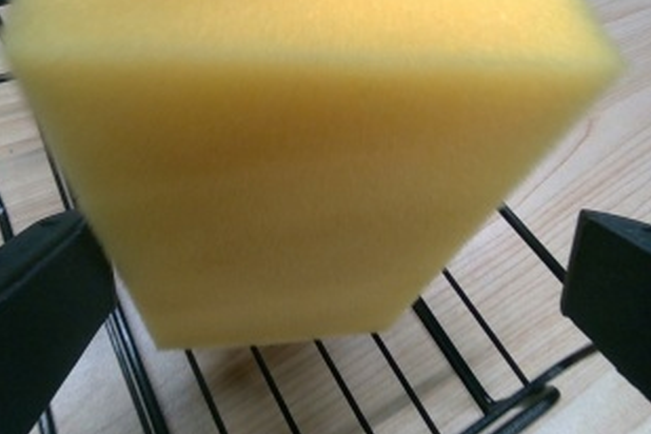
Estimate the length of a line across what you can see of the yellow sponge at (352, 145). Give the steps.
Real size ≈ 6.4 cm
Edge pixels: (51, 145), (550, 145)
Size in pixels = 550 - 51 = 499 px
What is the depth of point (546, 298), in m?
0.194
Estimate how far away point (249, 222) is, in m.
0.070
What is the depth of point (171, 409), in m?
0.156
